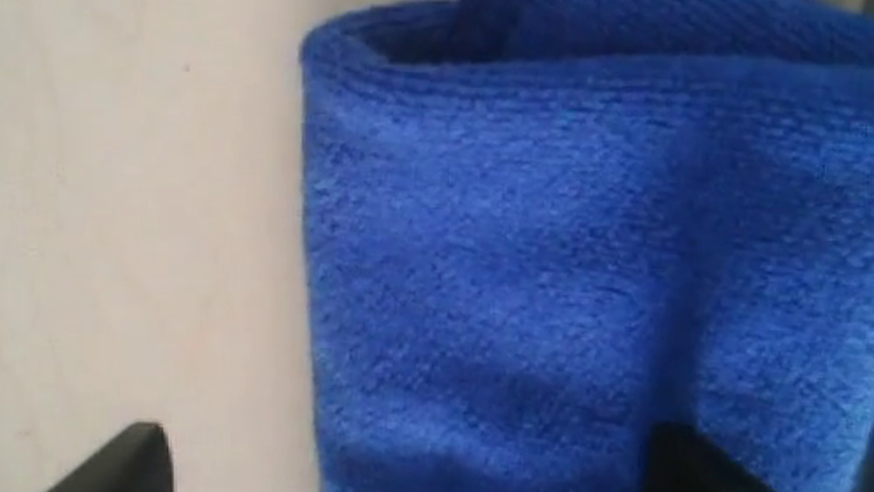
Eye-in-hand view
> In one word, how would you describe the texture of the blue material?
Fuzzy
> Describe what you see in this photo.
A folded blue cloth, which looks like a towel, lies on a pale, light wood-like surface and fills much of the view. The dark tips of a gripper show at the bottom edge. The picture is a little blurry.
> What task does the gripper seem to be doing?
It seems to be getting ready to handle or fold the cloth.
> depth of the blue cloth at [562, 290]
No need to be exact. Tell me briefly.
The blue cloth at [562, 290] is at a depth of 114mm.
> Horizontal alignment with the blue cloth at [562, 290] requires moving which way, left or right? Answer in a sentence.
With respect to the fingers, the blue cloth at [562, 290] is located on the right.
